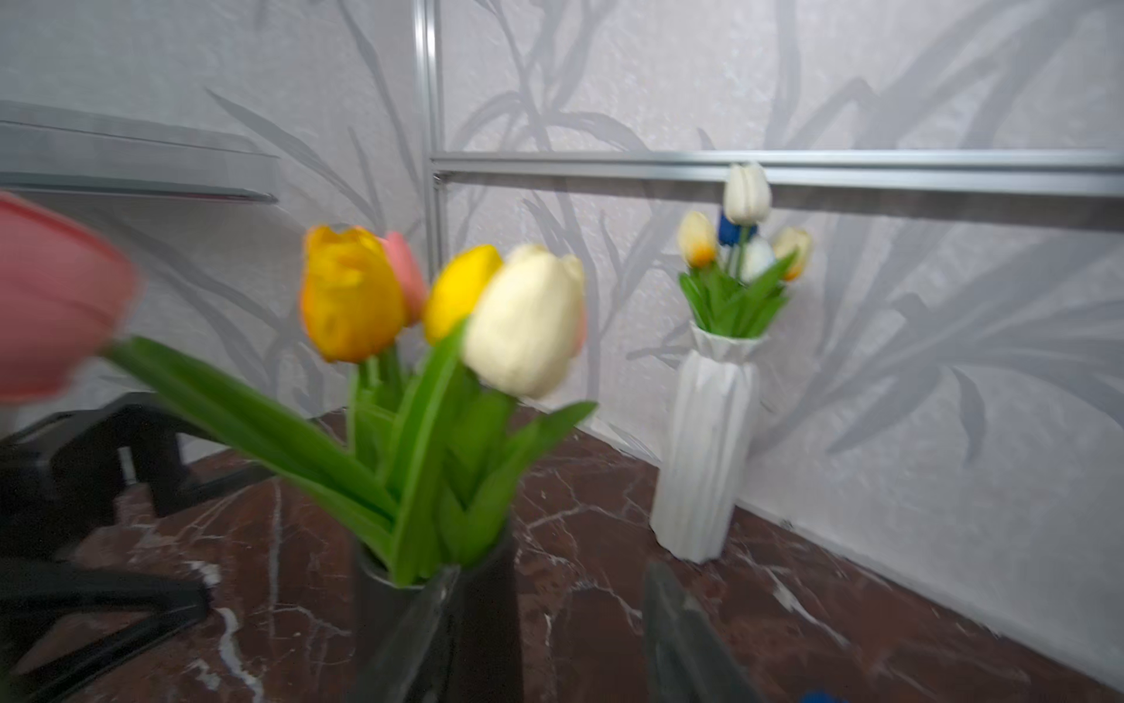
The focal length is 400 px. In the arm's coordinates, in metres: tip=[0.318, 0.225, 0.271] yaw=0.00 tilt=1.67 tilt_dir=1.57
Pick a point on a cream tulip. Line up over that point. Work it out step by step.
Cream tulip: at (521, 335)
Where the gripper would land: below the picture
Gap right in the picture ≈ -0.007 m
Gap up in the picture ≈ 0.034 m
Picture right, in the arm's axes = (cos(yaw), sin(yaw)) = (cos(0.00), sin(0.00)) = (1.000, 0.000)
Picture up, in the arm's axes = (-sin(yaw), cos(yaw)) = (0.000, 1.000)
Move = gap right × picture right + gap up × picture up = -0.007 × (1.000, 0.000) + 0.034 × (0.000, 1.000) = (-0.007, 0.034) m
Goal = tip + move = (0.318, 0.225) + (-0.007, 0.034) = (0.311, 0.259) m
Length of the move = √((-0.007)² + 0.034²) = 0.035 m
Already lined up (within 0.02 m)? 0.035 ≥ 0.02, so no
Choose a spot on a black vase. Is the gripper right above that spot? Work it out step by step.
Black vase: at (474, 660)
Where the gripper would land: below the picture
Gap right in the picture ≈ -0.028 m
Gap up in the picture ≈ 0.046 m
Picture right, in the arm's axes = (cos(yaw), sin(yaw)) = (cos(0.00), sin(0.00)) = (1.000, 0.000)
Picture up, in the arm's axes = (-sin(yaw), cos(yaw)) = (0.000, 1.000)
Move = gap right × picture right + gap up × picture up = -0.028 × (1.000, 0.000) + 0.046 × (0.000, 1.000) = (-0.028, 0.046) m
Goal = tip + move = (0.318, 0.225) + (-0.028, 0.046) = (0.290, 0.271) m
Length of the move = √((-0.028)² + 0.046²) = 0.054 m
Lined up (within 0.02 m)? 0.054 ≥ 0.02, so no
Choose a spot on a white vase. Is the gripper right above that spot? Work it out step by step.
White vase: at (720, 376)
Where the gripper would land: below the picture
Gap right in the picture ≈ 0.166 m
Gap up in the picture ≈ 0.265 m
Picture right, in the arm's axes = (cos(yaw), sin(yaw)) = (cos(0.00), sin(0.00)) = (1.000, 0.000)
Picture up, in the arm's axes = (-sin(yaw), cos(yaw)) = (0.000, 1.000)
Move = gap right × picture right + gap up × picture up = 0.166 × (1.000, 0.000) + 0.265 × (0.000, 1.000) = (0.166, 0.265) m
Goal = tip + move = (0.318, 0.225) + (0.166, 0.265) = (0.484, 0.490) m
Length of the move = √(0.166² + 0.265²) = 0.313 m
Lined up (within 0.02 m)? 0.313 ≥ 0.02, so no
